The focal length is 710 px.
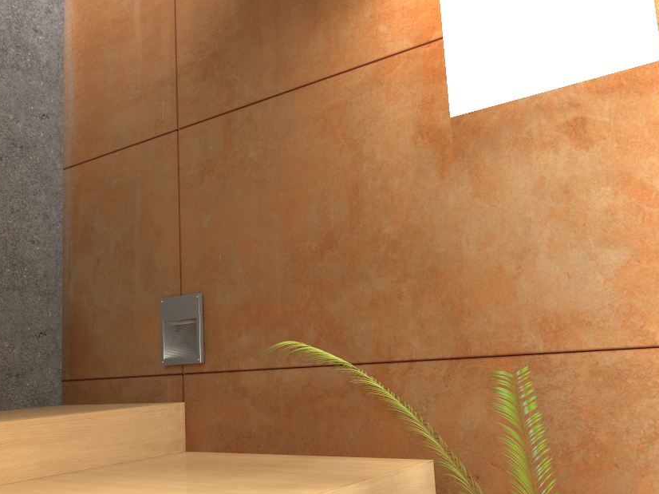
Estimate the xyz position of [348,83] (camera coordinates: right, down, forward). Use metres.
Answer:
(0.06, -0.55, 2.37)

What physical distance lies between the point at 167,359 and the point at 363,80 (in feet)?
4.25

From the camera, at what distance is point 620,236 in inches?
70.5

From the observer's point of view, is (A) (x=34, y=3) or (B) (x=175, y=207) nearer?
(B) (x=175, y=207)

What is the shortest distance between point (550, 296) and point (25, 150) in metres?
2.42

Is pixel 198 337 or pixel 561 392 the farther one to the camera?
pixel 198 337

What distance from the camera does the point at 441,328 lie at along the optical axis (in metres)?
2.07

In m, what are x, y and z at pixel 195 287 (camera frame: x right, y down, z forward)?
(-0.51, 0.16, 2.72)

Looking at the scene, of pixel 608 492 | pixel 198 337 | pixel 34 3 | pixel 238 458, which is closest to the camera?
pixel 608 492

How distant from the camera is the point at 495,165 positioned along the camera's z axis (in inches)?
79.4

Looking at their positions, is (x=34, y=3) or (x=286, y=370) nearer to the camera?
(x=286, y=370)

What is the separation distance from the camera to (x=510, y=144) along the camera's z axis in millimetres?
1995

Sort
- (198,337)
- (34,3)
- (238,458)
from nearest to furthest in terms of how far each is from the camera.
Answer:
(238,458) → (198,337) → (34,3)

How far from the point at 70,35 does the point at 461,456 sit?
8.78 ft

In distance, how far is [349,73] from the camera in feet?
7.77

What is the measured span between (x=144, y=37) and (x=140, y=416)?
160 cm

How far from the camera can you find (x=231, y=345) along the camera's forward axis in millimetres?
2575

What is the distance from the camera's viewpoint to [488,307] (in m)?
1.99

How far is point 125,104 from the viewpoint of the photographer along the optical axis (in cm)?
309

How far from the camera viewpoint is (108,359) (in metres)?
3.00

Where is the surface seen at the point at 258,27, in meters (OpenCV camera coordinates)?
(-0.26, -0.82, 2.65)

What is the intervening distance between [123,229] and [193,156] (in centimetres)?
49

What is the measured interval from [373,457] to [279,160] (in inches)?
41.8
